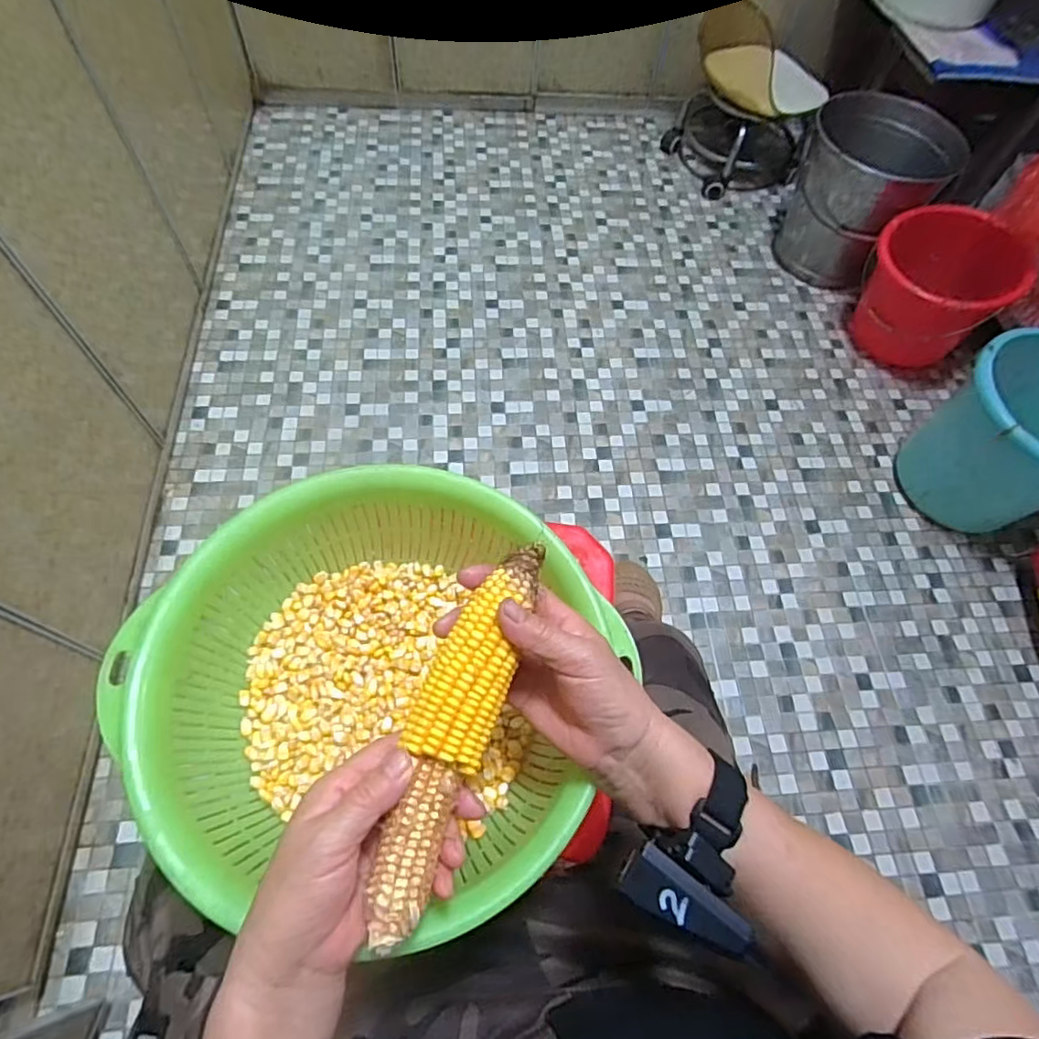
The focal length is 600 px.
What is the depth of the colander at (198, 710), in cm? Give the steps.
Opposite edges: (97, 676), (639, 676)
True size ≈ 39.2 cm
Size in pixels = 639 − 97 = 542 px
Depth = focal length × true size ÷ size in pixels = 600 × 39.2 ÷ 542 = 43.4 cm
